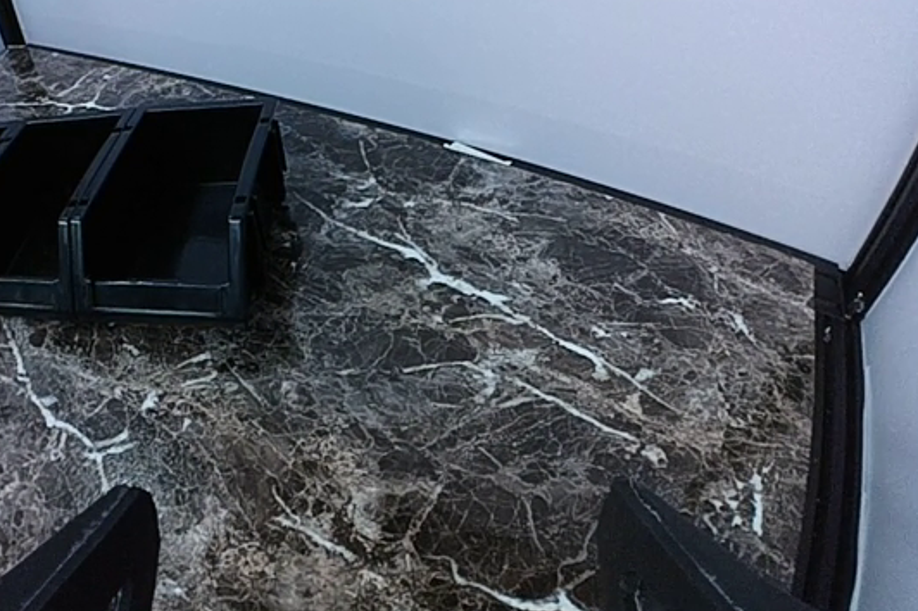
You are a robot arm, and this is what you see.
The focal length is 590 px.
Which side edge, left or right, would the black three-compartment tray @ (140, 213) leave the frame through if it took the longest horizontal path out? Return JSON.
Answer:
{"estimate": "right"}
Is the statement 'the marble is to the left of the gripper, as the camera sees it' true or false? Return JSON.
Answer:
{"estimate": "false"}
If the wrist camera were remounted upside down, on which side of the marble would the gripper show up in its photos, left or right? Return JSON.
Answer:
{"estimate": "right"}
